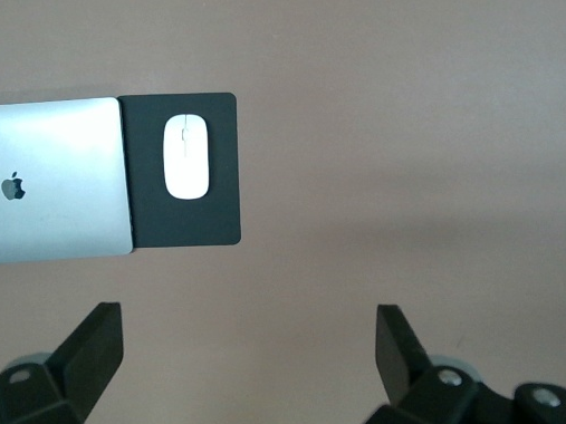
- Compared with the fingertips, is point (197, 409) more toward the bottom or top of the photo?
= bottom
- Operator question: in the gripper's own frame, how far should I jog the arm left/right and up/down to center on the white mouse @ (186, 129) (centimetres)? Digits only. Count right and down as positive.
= -10.9, -7.0
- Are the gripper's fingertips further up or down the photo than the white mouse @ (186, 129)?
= down
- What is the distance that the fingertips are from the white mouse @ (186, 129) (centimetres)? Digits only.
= 44.0
